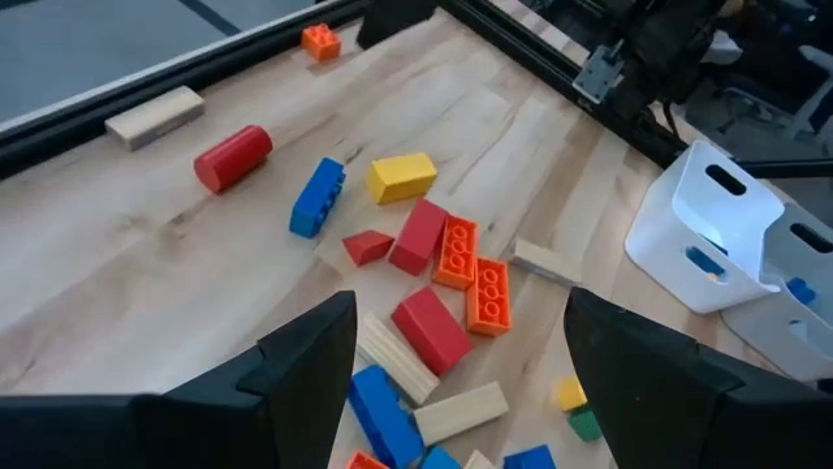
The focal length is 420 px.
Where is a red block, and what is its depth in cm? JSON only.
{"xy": [432, 331], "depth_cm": 31.8}
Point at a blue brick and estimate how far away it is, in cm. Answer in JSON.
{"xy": [392, 434], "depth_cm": 26.8}
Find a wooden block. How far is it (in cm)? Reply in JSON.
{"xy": [447, 417], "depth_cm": 30.3}
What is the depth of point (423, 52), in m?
0.57
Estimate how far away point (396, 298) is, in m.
0.36
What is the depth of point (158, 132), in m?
0.35
